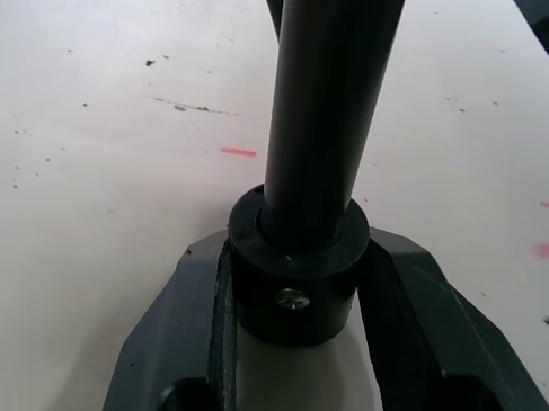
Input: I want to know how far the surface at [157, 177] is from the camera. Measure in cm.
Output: 13.0 centimeters.
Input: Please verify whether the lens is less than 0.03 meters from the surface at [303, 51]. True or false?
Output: False.
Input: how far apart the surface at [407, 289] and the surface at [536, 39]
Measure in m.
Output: 0.207 meters.
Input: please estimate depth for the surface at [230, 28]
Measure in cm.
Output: 20.1 centimeters.
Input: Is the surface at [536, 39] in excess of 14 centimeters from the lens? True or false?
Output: True.
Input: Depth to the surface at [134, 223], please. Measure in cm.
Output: 11.7 centimeters.
